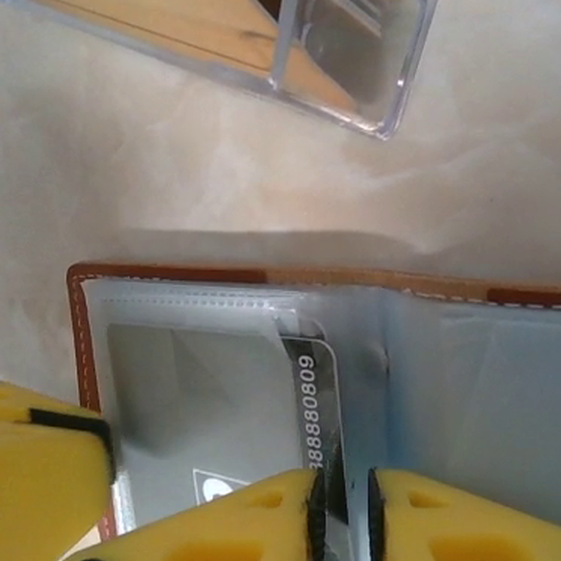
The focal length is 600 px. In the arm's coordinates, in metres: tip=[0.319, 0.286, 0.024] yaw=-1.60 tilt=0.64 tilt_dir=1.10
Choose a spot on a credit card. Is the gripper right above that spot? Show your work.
Credit card: pixel (308, 410)
Where the gripper would land: (349, 496)
Error right in the picture ≈ -0.007 m
Error up in the picture ≈ 0.013 m
Picture right, in the arm's axes = (cos(yaw), sin(yaw)) = (cos(-1.60), sin(-1.60)) = (-0.029, -1.000)
Picture up, in the arm's axes = (-sin(yaw), cos(yaw)) = (1.000, -0.029)
Move = error right × picture right + error up × picture up = -0.007 × (-0.029, -1.000) + 0.013 × (1.000, -0.029) = (0.013, 0.007) m
New position = tip + move = (0.319, 0.286) + (0.013, 0.007) = (0.332, 0.293) m
Distance to move = √(0.013² + 0.007²) = 0.015 m
Lined up (within 0.02 m)? 0.015 < 0.02, so yes
